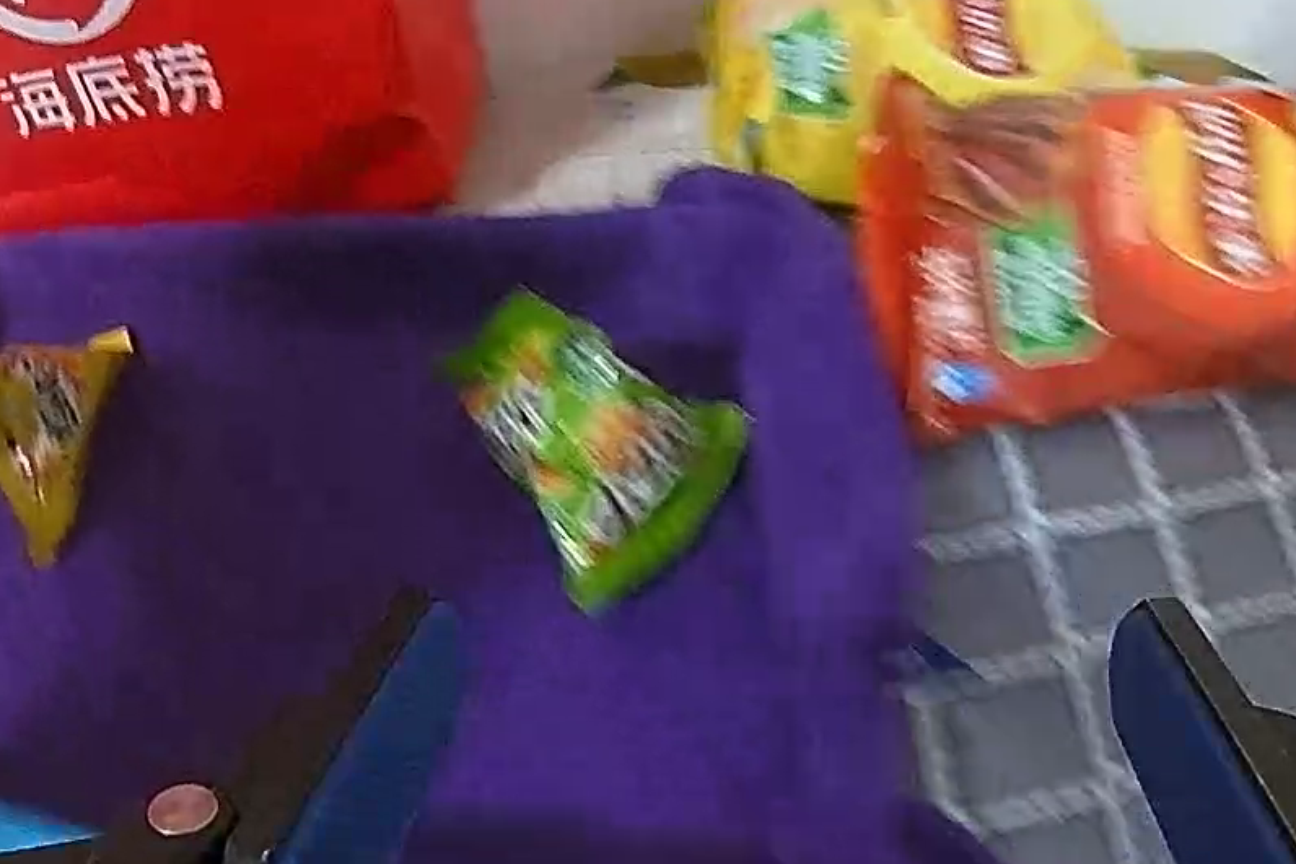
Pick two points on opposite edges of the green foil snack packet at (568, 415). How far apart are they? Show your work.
Physical size ≈ 7.9 cm
Endpoints: (482, 329), (692, 540)
Size in the image = √((692 − 482)² + (540 − 329)²) = 298 px
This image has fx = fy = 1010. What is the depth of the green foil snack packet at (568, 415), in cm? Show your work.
Distance = focal length × physical size ÷ size in the image = 1010 × 7.9 ÷ 298 = 26.8 cm
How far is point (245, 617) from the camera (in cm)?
25.0
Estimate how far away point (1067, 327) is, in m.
0.291
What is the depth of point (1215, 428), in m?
0.308
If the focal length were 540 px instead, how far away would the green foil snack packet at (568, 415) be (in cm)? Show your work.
Distance = focal length × physical size ÷ size in the image = 540 × 7.9 ÷ 298 = 14.3 cm
